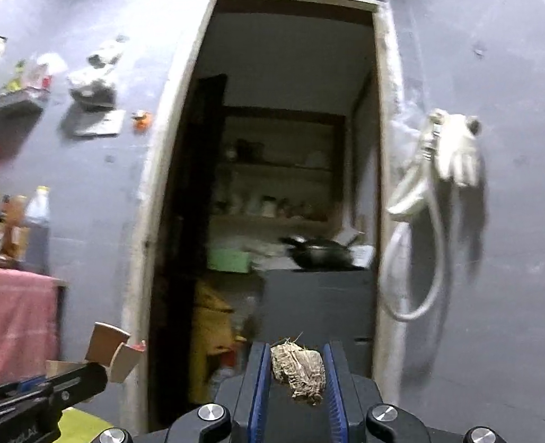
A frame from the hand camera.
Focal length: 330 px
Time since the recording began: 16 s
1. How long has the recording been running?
16 seconds
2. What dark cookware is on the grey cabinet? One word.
Pan
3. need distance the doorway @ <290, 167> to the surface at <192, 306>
1.2 m
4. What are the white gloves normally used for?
They are used to protect the hands.
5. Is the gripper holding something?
Yes, it is.
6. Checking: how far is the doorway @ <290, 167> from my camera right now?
2.2 m
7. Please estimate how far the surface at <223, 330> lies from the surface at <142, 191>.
1.1 m
